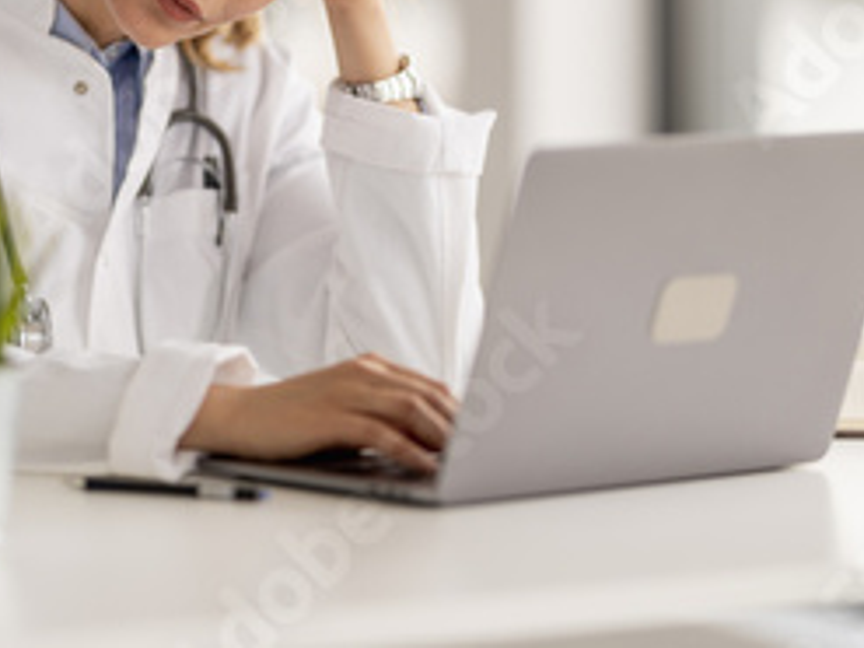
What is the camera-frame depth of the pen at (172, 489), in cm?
262.5
